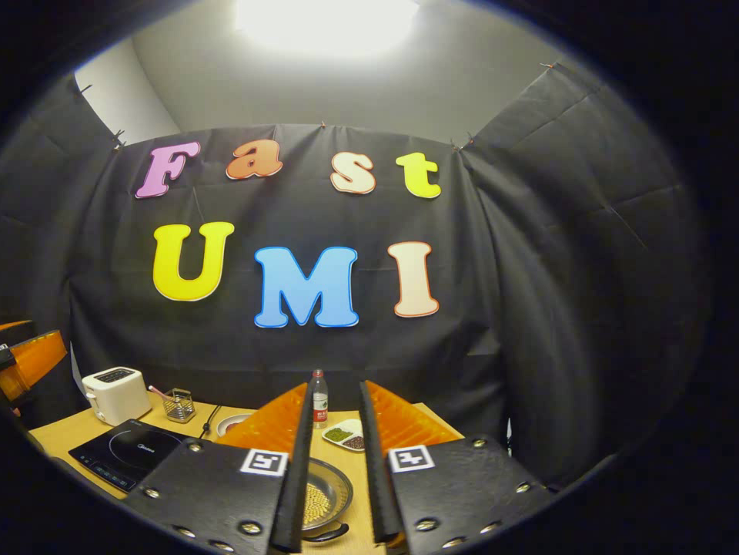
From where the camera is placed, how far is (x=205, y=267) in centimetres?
70.0

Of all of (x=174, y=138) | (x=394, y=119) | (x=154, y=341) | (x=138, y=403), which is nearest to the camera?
(x=138, y=403)

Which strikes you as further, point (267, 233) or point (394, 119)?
point (394, 119)

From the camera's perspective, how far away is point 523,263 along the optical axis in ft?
2.507

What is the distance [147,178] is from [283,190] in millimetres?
677

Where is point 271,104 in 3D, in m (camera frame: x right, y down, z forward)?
(-0.773, -1.767, 1.539)

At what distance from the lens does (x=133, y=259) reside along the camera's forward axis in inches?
23.44

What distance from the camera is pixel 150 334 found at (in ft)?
1.961

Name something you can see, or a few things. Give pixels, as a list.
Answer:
- table (66, 435)

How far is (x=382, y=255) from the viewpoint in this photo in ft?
2.884

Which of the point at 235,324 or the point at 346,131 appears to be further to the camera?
the point at 346,131

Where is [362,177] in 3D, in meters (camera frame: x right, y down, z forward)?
(-0.014, -0.466, 0.943)

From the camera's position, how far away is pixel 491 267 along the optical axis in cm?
88.2

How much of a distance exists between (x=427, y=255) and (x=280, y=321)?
0.590m

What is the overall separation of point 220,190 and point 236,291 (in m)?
0.457

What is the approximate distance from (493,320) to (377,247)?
0.529 m

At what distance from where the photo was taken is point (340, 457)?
0.461m

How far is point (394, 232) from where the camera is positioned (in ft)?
2.983
